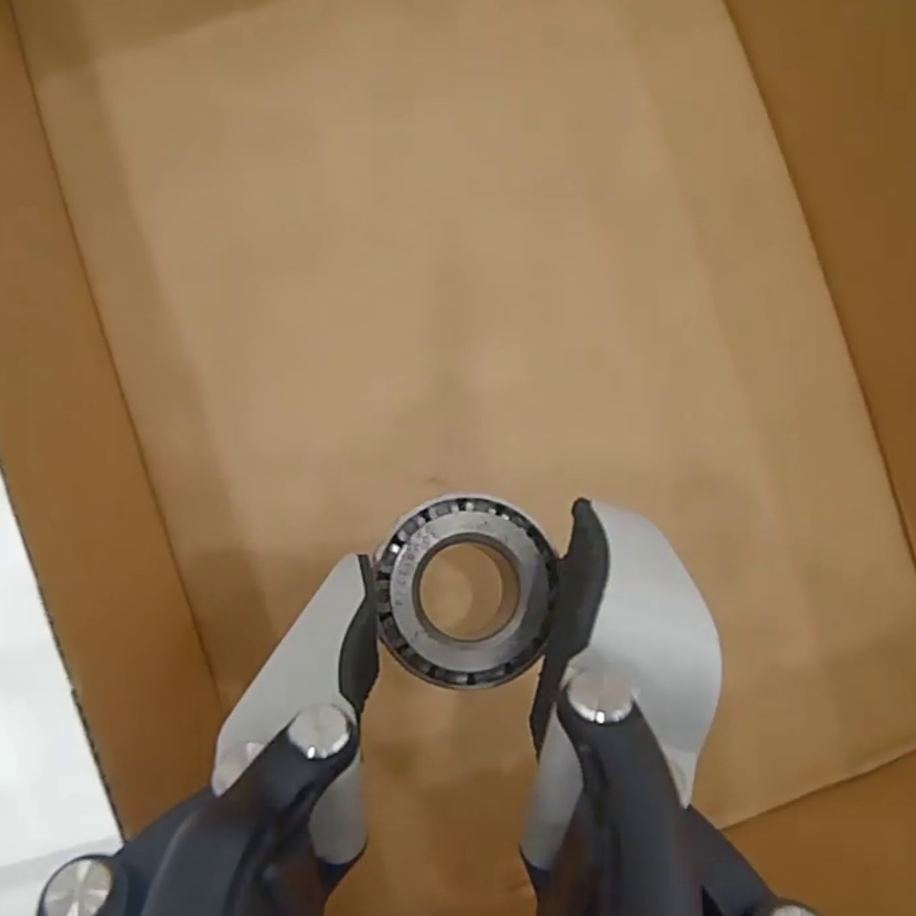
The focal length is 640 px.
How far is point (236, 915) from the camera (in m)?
0.07
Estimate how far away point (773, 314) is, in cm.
17.4
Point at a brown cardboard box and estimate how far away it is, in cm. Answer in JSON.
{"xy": [876, 237], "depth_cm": 15.4}
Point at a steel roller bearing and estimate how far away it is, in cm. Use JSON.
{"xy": [489, 650], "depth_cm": 12.6}
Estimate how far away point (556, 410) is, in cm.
17.5
